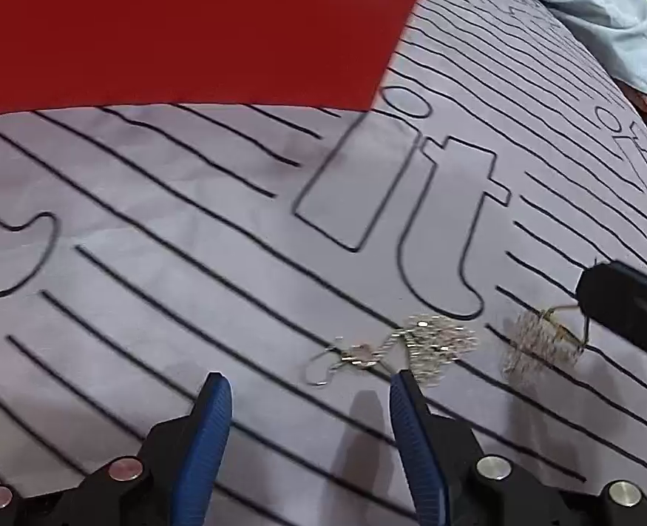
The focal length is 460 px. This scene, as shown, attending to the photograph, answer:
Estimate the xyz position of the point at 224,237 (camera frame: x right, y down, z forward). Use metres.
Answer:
(-0.033, -0.009, 0.151)

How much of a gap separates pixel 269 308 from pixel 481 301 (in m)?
0.081

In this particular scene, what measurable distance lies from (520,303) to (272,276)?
3.91 inches

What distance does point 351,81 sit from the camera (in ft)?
0.597

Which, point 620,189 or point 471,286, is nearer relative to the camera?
point 471,286

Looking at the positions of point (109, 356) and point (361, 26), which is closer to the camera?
point (109, 356)

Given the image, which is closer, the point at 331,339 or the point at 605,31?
the point at 331,339

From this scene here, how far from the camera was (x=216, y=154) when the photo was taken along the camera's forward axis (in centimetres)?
16.6

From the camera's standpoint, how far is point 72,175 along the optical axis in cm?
14.7

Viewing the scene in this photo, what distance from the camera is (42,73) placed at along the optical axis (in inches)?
5.57

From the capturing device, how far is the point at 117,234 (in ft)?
0.464

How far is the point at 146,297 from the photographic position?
0.443 ft

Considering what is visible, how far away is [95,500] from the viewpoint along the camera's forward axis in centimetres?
6.5

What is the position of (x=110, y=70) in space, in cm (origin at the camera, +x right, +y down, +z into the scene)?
(-8.1, -7.4, 15.0)

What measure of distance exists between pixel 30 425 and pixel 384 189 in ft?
0.499

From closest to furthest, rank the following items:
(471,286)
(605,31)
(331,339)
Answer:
1. (331,339)
2. (471,286)
3. (605,31)

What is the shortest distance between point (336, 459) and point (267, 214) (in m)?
0.085

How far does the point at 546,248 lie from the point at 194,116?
0.535ft

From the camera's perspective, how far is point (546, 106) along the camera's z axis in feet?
0.820

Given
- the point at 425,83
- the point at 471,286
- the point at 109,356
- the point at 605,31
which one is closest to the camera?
the point at 109,356

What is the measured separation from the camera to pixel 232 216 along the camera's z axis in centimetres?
15.6

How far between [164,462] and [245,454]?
44mm

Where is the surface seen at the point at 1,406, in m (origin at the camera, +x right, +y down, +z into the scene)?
(-0.095, 0.043, 0.106)
